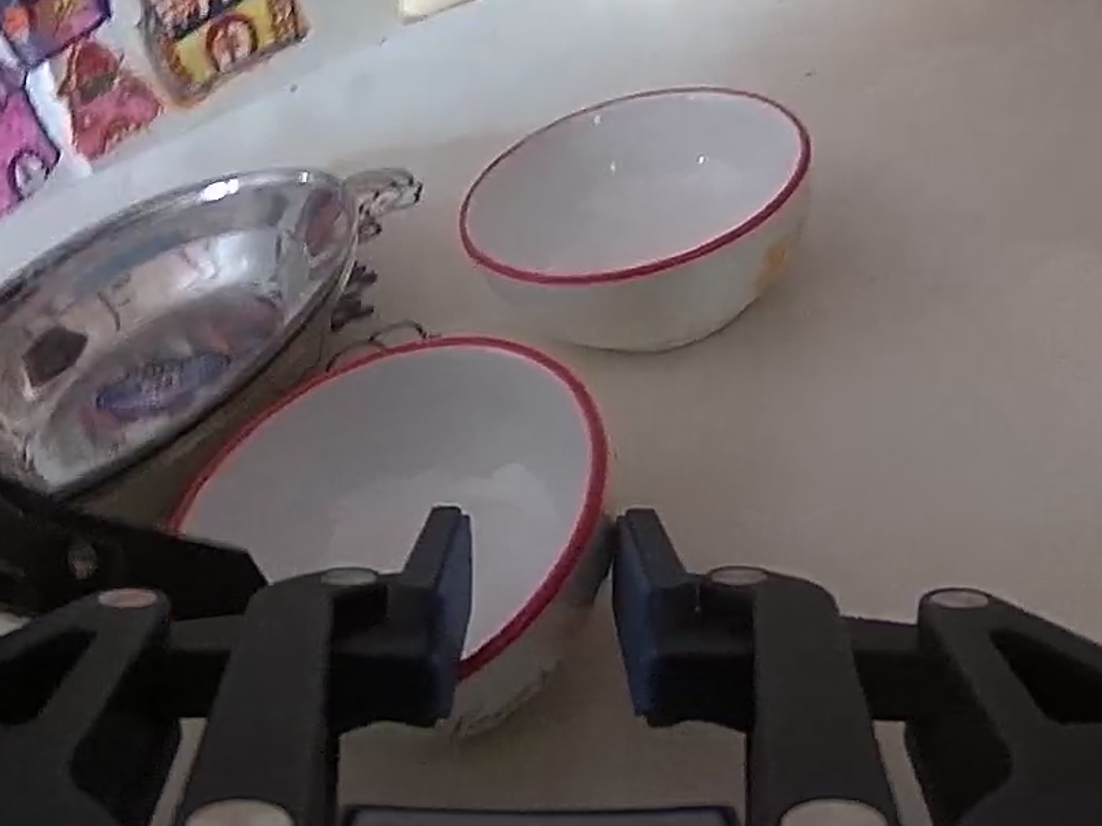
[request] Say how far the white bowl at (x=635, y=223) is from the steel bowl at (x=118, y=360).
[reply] 16.9 centimeters.
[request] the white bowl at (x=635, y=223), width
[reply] 8.5 centimeters.
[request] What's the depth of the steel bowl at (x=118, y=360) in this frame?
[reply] 30.5 centimeters.
